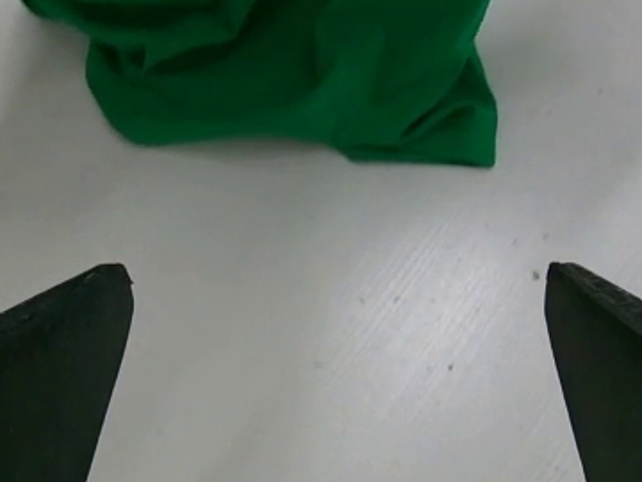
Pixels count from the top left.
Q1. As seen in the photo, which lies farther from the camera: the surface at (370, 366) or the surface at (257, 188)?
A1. the surface at (257, 188)

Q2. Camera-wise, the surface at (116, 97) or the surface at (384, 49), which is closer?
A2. the surface at (384, 49)

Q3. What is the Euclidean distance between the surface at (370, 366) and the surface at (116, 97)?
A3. 10.3 inches

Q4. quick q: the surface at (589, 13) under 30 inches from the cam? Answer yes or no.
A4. yes

